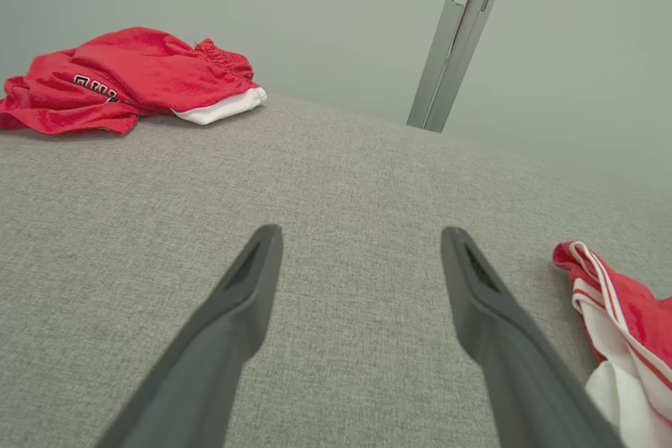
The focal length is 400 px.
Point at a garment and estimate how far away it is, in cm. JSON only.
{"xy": [133, 74], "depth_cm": 32.1}
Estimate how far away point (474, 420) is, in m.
0.186
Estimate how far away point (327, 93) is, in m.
0.748
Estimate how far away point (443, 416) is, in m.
0.185
